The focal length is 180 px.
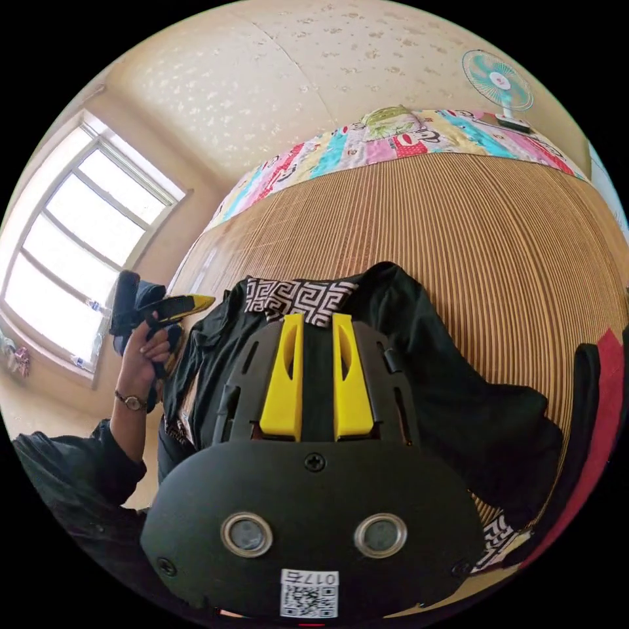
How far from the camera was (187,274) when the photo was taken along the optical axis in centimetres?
98.2

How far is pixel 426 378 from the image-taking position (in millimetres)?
218

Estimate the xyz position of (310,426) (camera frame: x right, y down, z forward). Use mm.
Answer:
(-9, 166, 268)

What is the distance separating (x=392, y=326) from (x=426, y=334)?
0.171 feet

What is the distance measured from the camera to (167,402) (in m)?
0.533

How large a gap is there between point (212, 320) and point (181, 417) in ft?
1.172

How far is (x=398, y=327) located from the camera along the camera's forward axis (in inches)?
10.43

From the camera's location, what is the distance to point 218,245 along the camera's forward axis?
0.874 meters

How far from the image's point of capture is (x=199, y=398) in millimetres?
421

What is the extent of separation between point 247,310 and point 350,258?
275 millimetres

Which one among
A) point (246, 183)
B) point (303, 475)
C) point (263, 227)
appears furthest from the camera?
point (246, 183)

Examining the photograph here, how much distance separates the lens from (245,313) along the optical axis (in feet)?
1.475

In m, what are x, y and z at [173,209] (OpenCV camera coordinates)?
(-1.544, -1.215, 1.414)

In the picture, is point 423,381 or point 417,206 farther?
point 417,206

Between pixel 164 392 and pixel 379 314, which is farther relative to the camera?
pixel 164 392

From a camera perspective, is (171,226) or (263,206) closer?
(263,206)

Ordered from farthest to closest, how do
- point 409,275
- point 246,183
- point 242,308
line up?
point 246,183 → point 242,308 → point 409,275

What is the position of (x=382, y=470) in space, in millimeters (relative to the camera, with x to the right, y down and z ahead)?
(20, 44, 43)

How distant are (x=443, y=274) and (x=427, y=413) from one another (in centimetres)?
23.9

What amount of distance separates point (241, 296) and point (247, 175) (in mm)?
1807

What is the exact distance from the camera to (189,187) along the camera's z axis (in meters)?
1.468

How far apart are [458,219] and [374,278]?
265 millimetres

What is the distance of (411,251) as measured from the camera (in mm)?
329
